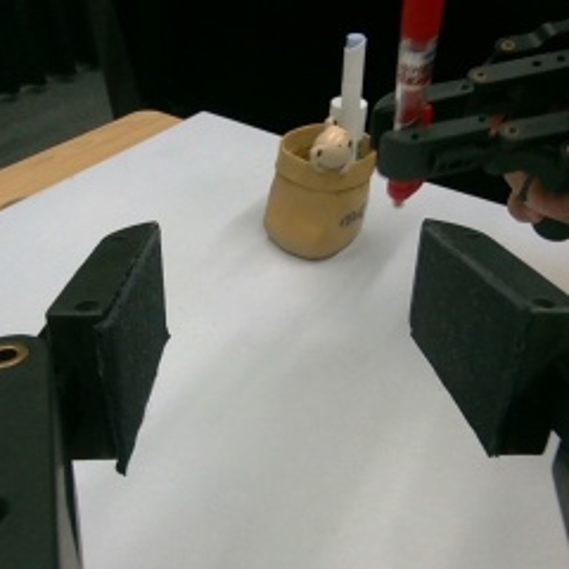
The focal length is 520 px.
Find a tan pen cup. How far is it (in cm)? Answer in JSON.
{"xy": [314, 214], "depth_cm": 37.3}
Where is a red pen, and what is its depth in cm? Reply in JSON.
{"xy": [418, 27], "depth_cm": 16.7}
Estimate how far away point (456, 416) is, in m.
0.29
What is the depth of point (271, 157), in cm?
52.7
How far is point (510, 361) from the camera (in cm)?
7.7
